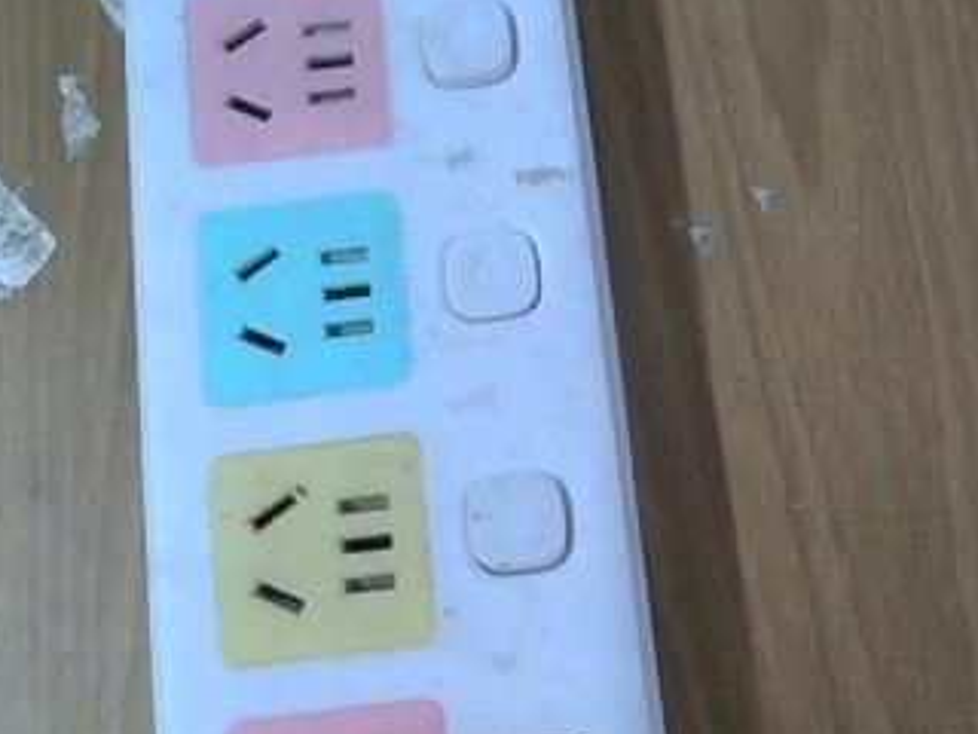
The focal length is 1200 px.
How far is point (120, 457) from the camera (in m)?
0.22
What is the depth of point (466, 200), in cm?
19.7
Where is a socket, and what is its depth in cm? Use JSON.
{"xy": [319, 527], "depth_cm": 18.7}
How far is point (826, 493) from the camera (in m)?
0.22
